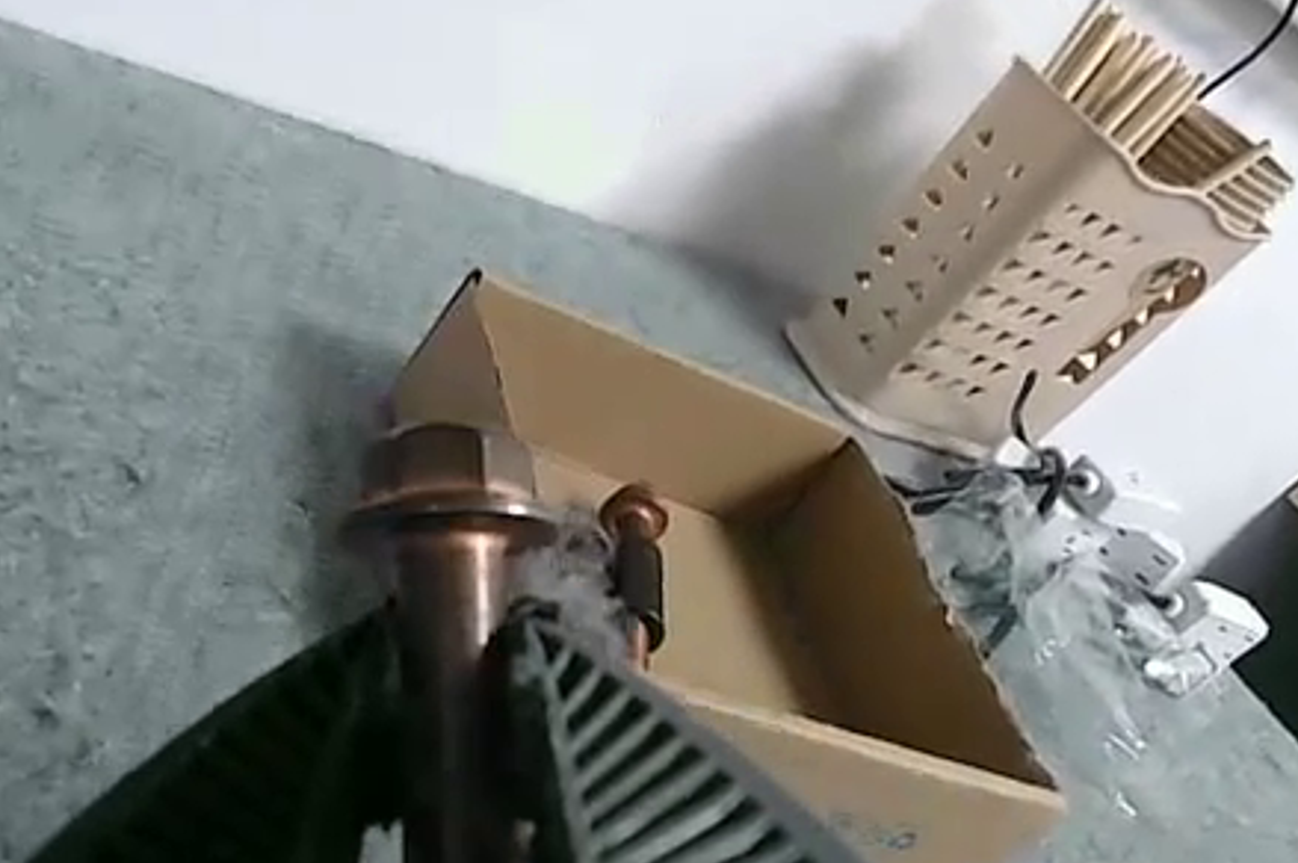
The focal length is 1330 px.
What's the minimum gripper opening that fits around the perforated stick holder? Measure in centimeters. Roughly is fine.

16

